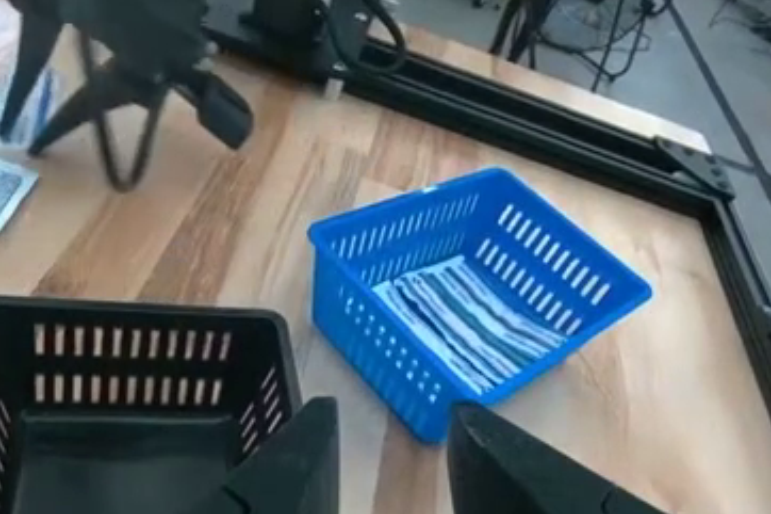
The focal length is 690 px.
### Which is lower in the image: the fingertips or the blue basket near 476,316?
The fingertips.

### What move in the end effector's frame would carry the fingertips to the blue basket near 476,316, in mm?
Right by 71 mm; down by 85 mm; forward by 265 mm.

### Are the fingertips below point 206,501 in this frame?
No.

